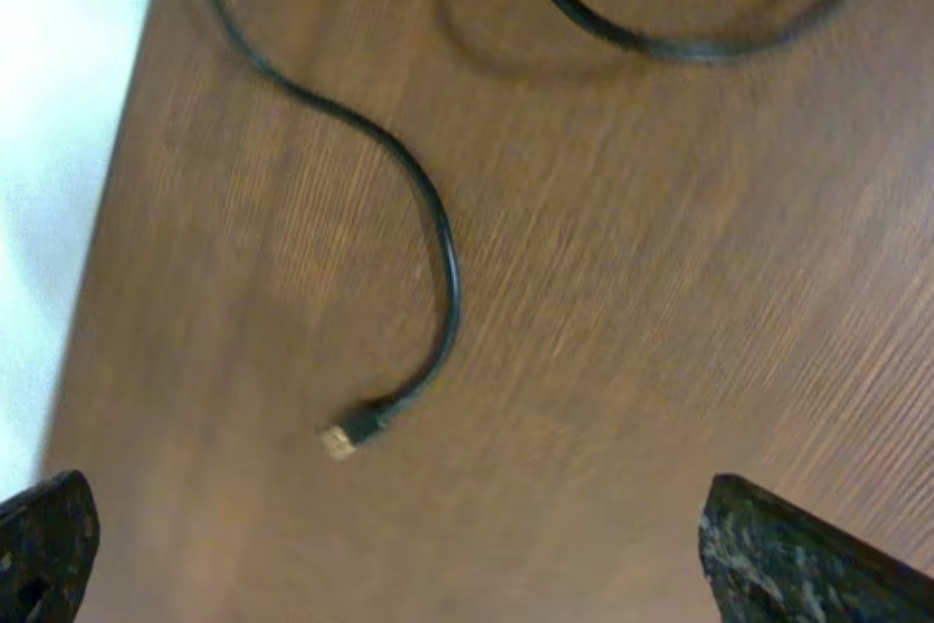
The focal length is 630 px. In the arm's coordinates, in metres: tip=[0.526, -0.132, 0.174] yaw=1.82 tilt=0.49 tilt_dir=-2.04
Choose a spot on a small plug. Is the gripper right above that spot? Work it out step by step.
Small plug: pixel (364, 422)
Where the gripper would land: (561, 315)
Gap right in the picture ≈ -0.090 m
Gap up in the picture ≈ -0.059 m
Picture right, in the arm's axes = (cos(yaw), sin(yaw)) = (cos(1.82), sin(1.82)) = (-0.247, 0.969)
Picture up, in the arm's axes = (-sin(yaw), cos(yaw)) = (-0.969, -0.247)
Move = gap right * picture right + gap up * picture up = -0.090 * (-0.247, 0.969) + (-0.059) * (-0.969, -0.247) = (0.079, -0.073) m
Goal = tip + move = (0.526, -0.132) + (0.079, -0.073) = (0.605, -0.205) m
Length of the move = sqrt(0.079^2 + (-0.073)^2) = 0.108 m
Lined up (within 0.02 m)? 0.108 >= 0.02, so no
